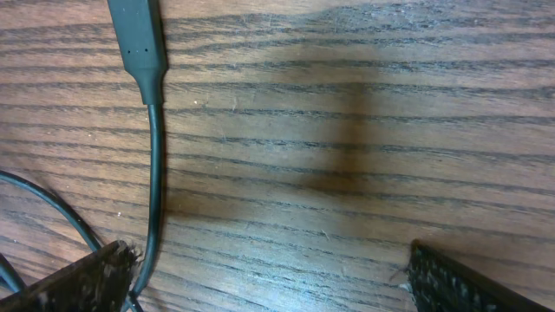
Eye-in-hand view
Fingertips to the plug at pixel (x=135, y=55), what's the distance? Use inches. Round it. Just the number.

3

